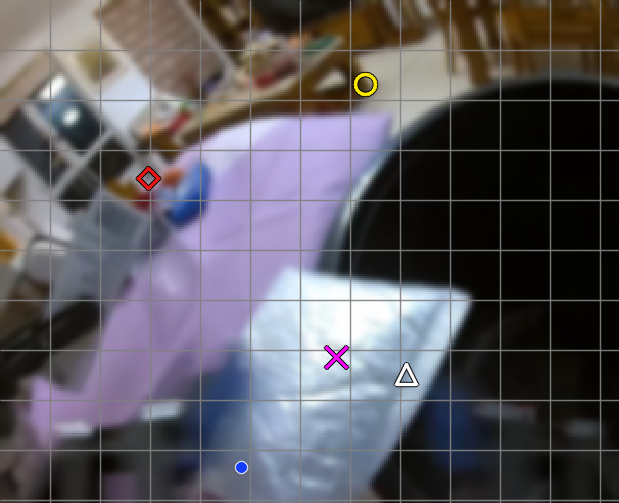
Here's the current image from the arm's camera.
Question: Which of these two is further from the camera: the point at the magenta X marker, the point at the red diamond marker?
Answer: The point at the red diamond marker is more distant.

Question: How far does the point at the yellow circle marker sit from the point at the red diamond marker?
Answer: Roughly 106.5 in in a straight line.

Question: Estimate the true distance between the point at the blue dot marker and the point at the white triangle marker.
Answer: 2.0 in

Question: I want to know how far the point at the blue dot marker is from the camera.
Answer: It's about 2.8 in away.

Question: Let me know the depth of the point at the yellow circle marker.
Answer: Roughly 81.0 in from the viewpoint.

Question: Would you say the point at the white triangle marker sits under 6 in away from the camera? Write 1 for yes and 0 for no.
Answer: 1

